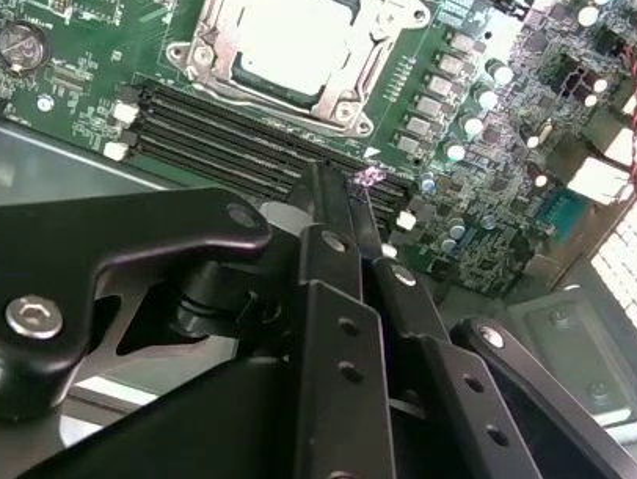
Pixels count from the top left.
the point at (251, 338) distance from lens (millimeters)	110
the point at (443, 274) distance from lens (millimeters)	344
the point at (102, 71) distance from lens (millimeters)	284
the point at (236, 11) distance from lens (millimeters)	265
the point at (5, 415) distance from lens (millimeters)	68
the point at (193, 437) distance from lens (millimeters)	72
